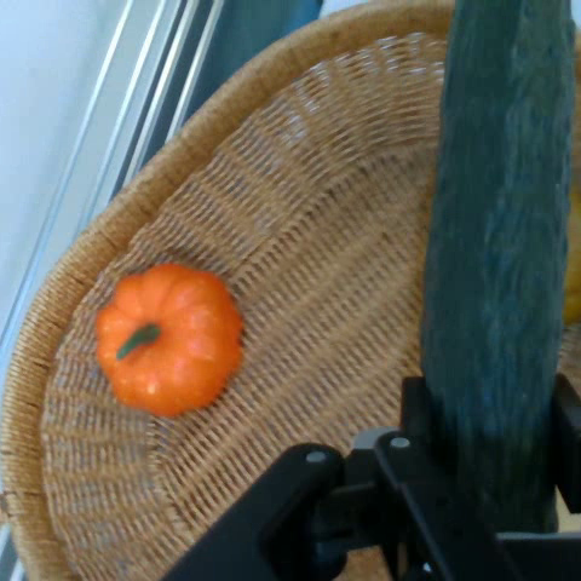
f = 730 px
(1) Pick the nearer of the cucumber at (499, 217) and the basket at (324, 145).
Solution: the cucumber
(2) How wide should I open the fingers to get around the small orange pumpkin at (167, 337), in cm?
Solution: 7.5 centimetres, roughly.
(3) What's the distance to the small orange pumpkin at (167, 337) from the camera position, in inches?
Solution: It's 15.0 inches away.
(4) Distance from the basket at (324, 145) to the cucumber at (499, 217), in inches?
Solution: I'd say 10.8 inches.
